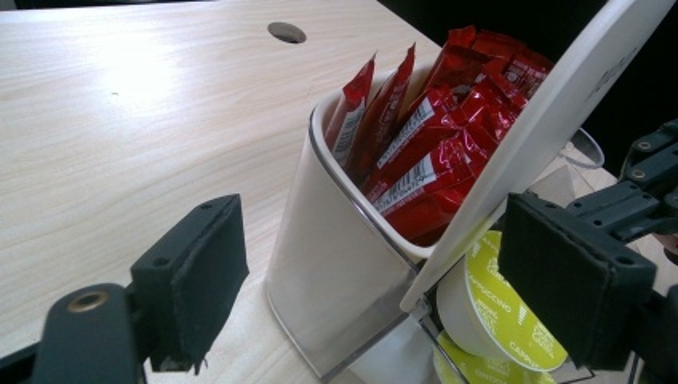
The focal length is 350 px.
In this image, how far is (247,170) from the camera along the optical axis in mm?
281

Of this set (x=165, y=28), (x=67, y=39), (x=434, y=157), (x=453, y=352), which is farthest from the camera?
(x=165, y=28)

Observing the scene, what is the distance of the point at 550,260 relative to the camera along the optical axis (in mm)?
73

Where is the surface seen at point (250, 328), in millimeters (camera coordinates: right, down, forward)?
(-53, 81, 206)

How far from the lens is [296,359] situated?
0.204m

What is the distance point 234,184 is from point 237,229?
184mm

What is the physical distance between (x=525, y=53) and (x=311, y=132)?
0.143 meters

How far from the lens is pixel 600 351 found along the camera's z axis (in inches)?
2.42

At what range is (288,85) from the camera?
1.209 feet

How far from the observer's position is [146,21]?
0.361 meters

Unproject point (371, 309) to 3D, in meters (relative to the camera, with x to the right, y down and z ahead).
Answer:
(0.012, 0.044, 0.131)

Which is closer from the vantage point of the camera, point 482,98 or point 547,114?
point 547,114

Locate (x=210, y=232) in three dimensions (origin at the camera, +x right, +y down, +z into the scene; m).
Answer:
(-0.028, 0.009, 0.076)

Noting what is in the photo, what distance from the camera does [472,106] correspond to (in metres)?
0.162

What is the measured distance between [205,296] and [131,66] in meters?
0.319

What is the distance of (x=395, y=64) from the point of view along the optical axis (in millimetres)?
478

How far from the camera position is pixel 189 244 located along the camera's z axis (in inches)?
2.71

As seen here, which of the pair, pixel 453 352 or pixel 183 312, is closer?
pixel 183 312

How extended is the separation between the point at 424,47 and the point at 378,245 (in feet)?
1.686

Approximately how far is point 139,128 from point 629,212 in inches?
12.57

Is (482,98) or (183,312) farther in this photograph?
(482,98)

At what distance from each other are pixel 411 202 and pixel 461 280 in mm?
37

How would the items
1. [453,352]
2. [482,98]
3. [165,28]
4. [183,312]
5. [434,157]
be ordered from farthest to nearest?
[165,28] → [482,98] → [453,352] → [434,157] → [183,312]
